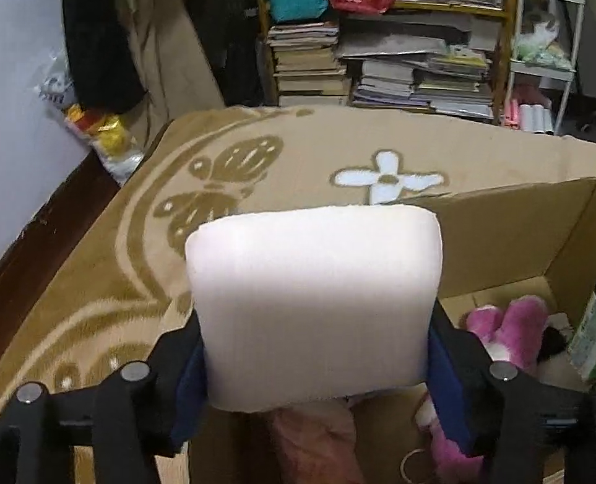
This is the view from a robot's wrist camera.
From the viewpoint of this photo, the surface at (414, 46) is 92.7 cm away.
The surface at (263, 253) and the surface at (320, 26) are 98.0 cm apart.
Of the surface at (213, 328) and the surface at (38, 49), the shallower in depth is the surface at (213, 328).
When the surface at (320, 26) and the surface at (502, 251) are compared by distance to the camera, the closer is the surface at (502, 251).
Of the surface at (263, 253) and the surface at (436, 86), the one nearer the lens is the surface at (263, 253).
